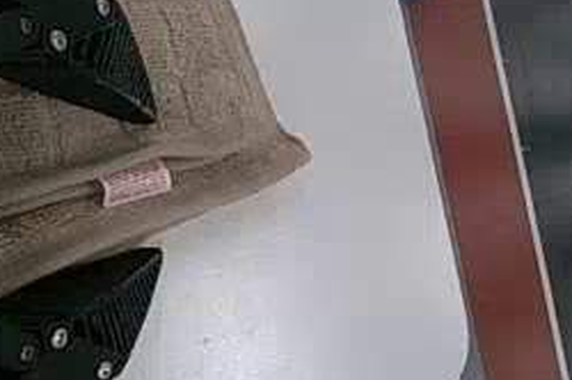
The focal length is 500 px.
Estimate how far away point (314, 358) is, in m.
0.257
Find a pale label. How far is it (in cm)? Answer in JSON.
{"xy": [138, 184], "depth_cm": 19.0}
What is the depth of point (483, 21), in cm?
282.2
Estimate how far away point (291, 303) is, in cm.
25.2
